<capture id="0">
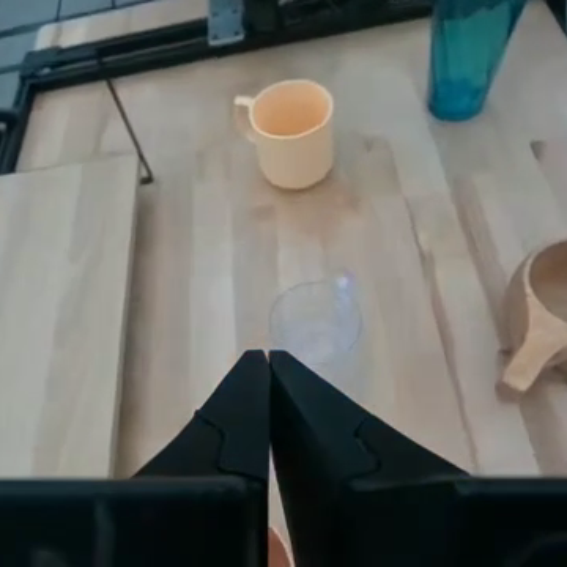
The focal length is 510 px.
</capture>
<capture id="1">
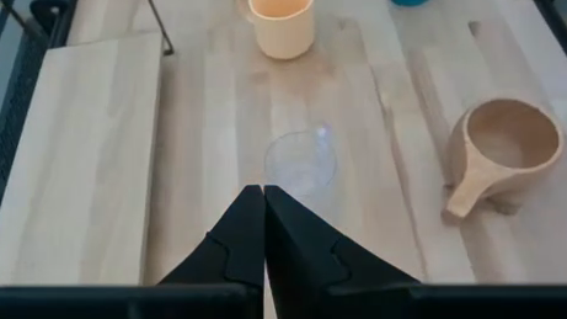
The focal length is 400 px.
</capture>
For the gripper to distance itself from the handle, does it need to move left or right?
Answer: left
